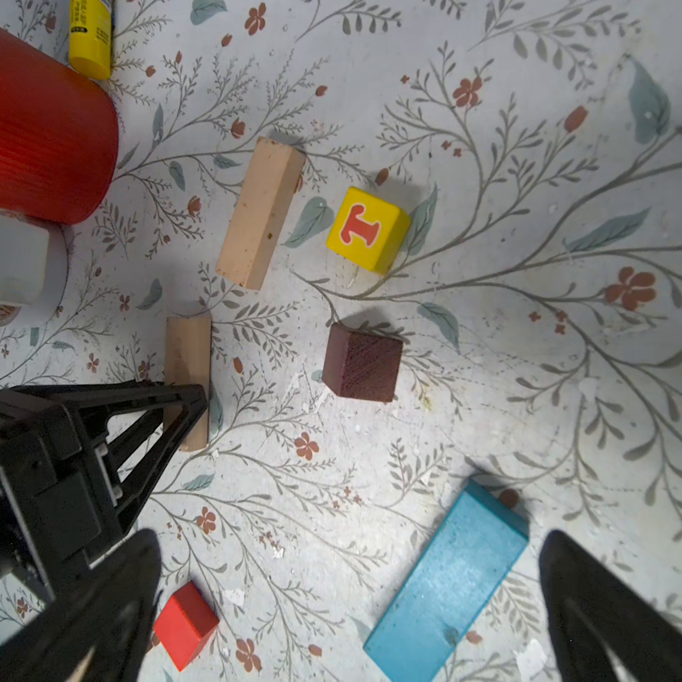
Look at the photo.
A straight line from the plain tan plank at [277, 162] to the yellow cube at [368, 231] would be seven centimetres long.
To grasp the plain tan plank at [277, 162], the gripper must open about three centimetres.
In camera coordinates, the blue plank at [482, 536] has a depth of sixteen centimetres.
